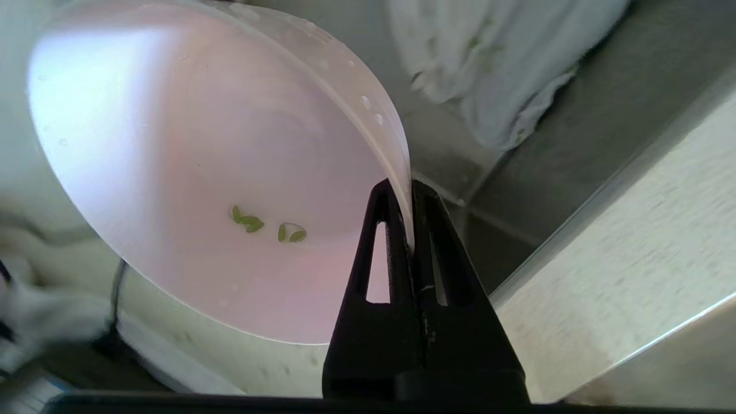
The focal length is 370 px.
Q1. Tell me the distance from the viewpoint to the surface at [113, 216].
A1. 17.1 cm

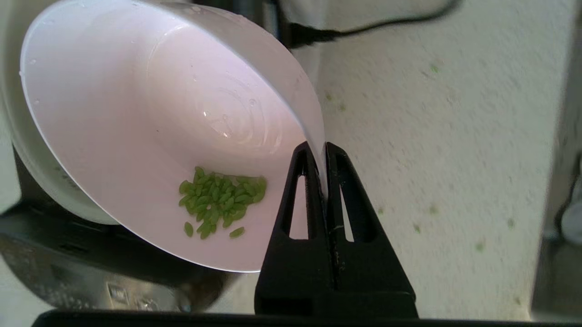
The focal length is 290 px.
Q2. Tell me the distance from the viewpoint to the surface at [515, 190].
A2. 29.9 cm

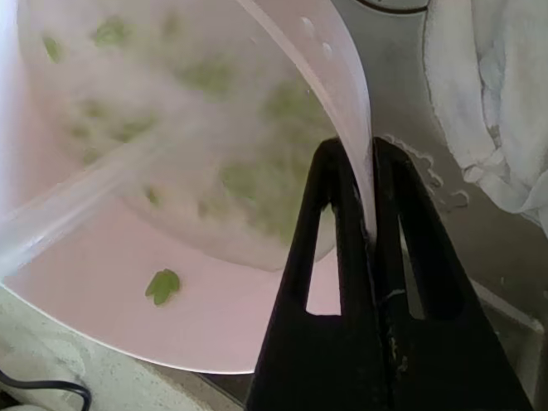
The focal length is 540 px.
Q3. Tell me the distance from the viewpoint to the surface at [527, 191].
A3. 36.3 cm

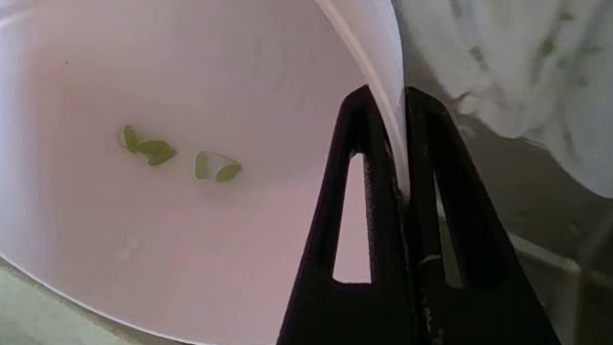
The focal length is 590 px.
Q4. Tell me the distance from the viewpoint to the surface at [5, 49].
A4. 18.7 cm

